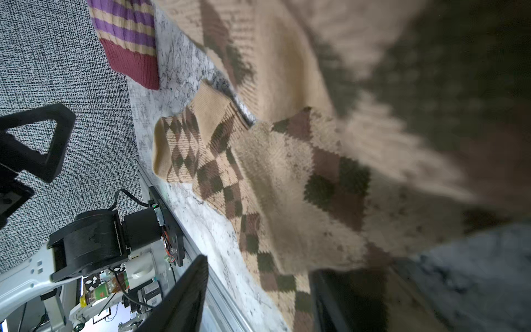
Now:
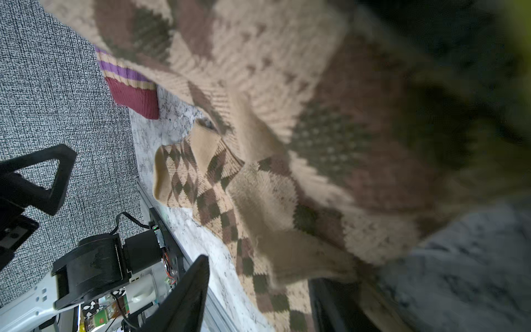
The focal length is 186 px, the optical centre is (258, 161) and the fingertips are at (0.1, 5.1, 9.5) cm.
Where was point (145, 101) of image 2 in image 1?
[143, 68]
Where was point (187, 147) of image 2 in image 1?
[190, 114]
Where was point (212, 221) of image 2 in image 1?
[214, 195]
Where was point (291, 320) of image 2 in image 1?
[296, 301]
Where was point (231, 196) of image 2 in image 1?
[237, 158]
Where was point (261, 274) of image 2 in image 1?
[266, 252]
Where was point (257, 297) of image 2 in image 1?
[261, 275]
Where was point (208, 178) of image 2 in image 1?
[211, 149]
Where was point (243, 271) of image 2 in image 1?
[247, 248]
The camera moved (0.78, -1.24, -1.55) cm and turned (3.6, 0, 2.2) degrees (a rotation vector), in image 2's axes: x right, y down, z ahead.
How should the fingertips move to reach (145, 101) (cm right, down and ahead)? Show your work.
Match in image 1: (143, 68)
Lens distortion: small, but non-square pixels can throw off triangulation
Estimated depth ≈ 26.0 cm
Right of the camera ≈ -15.9 cm
Down from the camera ≈ -7.8 cm
Offset = (right, down, depth) − fingertips = (-15.9, -7.8, 26.0) − (0.1, 5.1, 9.5) = (-16.0, -12.9, 16.5) cm
Would closing now pinch that exact spot? no
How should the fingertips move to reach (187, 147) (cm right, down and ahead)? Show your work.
Match in image 1: (190, 114)
Lens distortion: small, but non-square pixels can throw off triangulation
Estimated depth ≈ 20.2 cm
Right of the camera = (x − centre x) × depth ÷ focal length = (187 − 258) × 20.2 ÷ 186 = -7.7 cm
Down from the camera = (y − centre y) × depth ÷ focal length = (147 − 161) × 20.2 ÷ 186 = -1.5 cm
Offset = (right, down, depth) − fingertips = (-7.7, -1.5, 20.2) − (0.1, 5.1, 9.5) = (-7.8, -6.6, 10.7) cm
Would closing now pinch that exact spot? no
